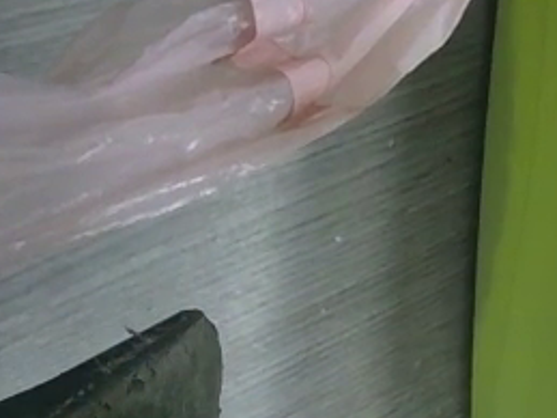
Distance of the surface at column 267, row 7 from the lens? 10.6 centimetres.
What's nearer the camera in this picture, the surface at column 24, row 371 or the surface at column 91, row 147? The surface at column 91, row 147.
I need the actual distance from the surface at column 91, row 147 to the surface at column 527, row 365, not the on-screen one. 18.5 centimetres.
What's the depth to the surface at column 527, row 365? 25.0 centimetres.
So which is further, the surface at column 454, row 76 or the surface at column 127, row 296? The surface at column 454, row 76.
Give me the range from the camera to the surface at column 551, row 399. 23.5 centimetres.
